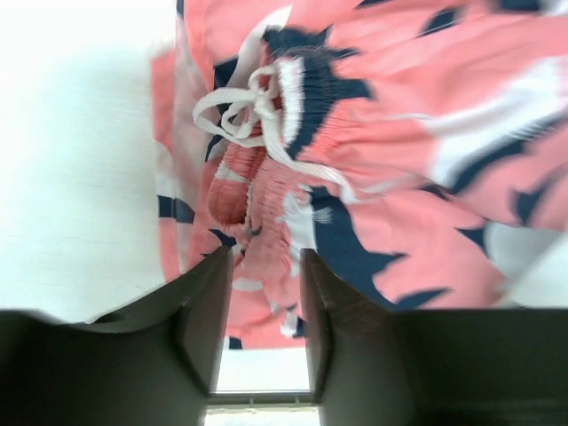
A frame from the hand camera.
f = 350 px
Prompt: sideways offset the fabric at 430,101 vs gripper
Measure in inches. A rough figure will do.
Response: 3 inches right

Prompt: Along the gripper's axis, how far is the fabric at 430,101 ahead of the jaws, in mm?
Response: 56 millimeters

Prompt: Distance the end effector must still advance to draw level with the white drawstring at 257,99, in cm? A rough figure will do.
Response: 7 centimeters

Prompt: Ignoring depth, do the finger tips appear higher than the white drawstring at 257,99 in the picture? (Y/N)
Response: N

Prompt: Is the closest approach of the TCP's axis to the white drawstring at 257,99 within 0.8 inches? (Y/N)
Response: N

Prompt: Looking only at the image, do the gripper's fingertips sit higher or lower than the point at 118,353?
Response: higher

